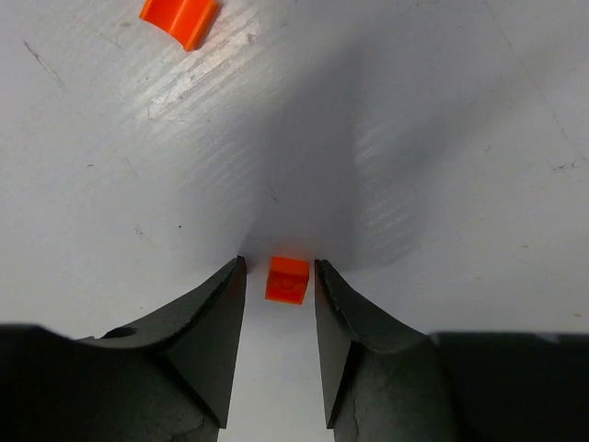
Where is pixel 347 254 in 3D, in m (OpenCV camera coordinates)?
(0.022, 0.013, 0.148)

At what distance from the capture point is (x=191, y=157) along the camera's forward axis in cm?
12.9

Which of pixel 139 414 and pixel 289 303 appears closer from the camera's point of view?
pixel 139 414

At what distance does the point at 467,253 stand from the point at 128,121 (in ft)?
0.455

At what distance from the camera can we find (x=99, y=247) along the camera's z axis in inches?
5.84

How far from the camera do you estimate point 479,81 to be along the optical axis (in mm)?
116

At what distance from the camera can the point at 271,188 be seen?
5.31 inches

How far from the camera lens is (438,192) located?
13.4cm

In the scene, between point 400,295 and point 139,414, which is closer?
point 139,414

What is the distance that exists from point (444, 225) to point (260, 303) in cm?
8.4

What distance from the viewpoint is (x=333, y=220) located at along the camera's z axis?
0.462ft

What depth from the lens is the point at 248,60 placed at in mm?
114

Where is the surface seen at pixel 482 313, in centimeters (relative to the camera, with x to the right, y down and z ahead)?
(8.6, 4.1, 16.2)

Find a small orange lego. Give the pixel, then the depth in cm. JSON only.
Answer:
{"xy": [287, 280], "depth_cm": 14.7}

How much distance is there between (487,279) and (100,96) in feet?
0.542

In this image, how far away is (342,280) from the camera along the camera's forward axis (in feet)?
0.386

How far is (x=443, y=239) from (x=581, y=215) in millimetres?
53

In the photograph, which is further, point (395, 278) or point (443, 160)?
point (395, 278)
